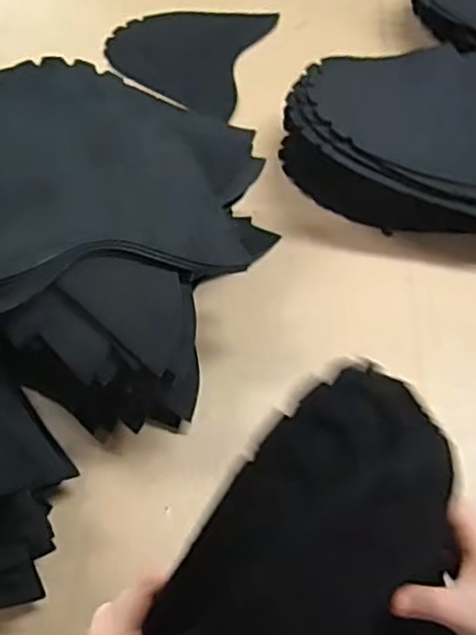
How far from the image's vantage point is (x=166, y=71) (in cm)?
85.8

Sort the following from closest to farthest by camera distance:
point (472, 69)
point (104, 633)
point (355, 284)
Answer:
point (104, 633) < point (355, 284) < point (472, 69)

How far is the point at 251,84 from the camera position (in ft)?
2.806

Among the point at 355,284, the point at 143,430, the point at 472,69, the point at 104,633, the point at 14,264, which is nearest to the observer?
the point at 104,633

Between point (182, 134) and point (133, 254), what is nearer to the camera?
point (133, 254)

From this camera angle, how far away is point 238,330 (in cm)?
64.9

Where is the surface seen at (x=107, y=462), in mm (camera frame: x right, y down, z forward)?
(-115, 127, 573)

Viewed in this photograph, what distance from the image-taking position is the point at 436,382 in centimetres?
63.6

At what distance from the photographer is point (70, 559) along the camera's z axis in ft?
1.722

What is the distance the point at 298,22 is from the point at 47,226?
585 mm

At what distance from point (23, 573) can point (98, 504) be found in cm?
8.3

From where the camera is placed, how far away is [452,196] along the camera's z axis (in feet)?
2.227

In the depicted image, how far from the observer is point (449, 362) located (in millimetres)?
644

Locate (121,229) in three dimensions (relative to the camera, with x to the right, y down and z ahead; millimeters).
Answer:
(-100, -75, 555)

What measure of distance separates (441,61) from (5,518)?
68.6 centimetres

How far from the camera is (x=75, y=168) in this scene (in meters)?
0.550

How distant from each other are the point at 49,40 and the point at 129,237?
488 millimetres

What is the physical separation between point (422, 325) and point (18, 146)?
417mm

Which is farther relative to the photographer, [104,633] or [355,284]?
[355,284]

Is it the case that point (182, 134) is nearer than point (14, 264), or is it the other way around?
point (14, 264)

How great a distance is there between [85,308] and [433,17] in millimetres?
659

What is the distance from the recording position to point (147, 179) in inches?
22.57

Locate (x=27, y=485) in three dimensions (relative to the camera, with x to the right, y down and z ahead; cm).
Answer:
(-16.1, 12.8, 49.4)
